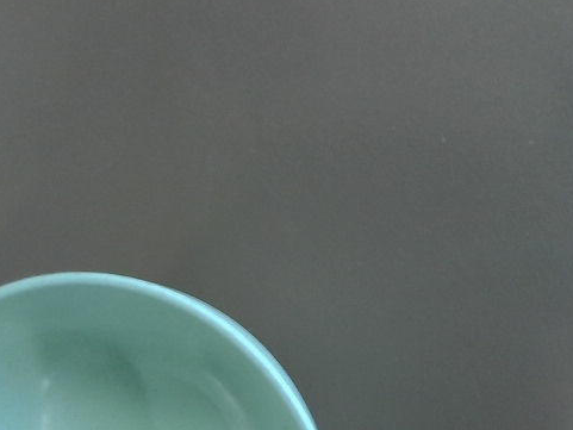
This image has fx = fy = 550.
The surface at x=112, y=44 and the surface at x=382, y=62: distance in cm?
11.1
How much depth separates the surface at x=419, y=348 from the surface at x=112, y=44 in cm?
3.3
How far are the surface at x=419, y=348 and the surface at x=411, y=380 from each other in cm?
1.2
